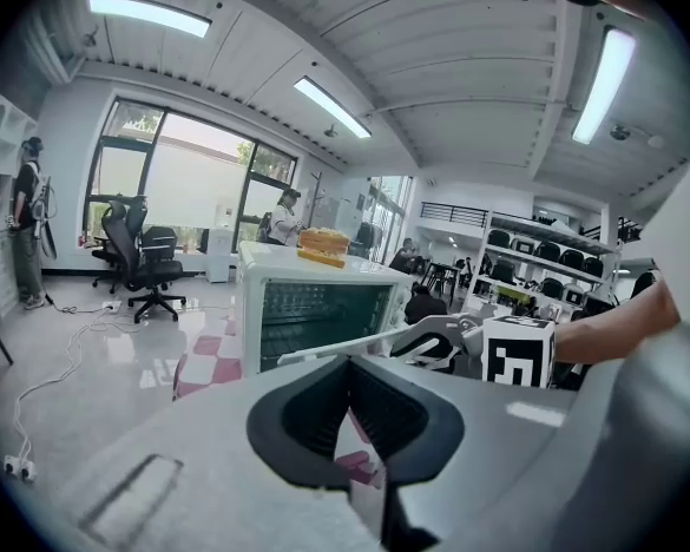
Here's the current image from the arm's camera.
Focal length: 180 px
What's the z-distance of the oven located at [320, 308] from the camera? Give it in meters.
0.63

